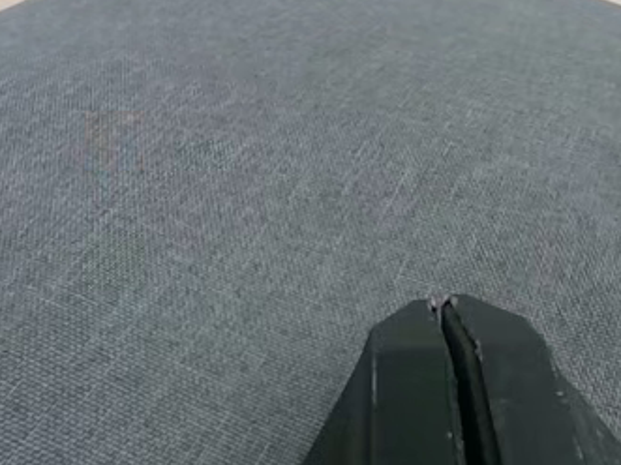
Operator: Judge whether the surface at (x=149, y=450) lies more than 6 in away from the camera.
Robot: nope
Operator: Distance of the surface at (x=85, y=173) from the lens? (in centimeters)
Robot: 14.1 cm
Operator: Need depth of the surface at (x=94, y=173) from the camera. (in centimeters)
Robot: 14.1 cm
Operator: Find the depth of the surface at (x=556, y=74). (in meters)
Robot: 0.198 m
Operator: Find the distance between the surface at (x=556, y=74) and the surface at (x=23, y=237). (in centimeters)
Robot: 14.2 cm
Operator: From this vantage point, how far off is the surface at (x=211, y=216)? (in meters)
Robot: 0.133 m
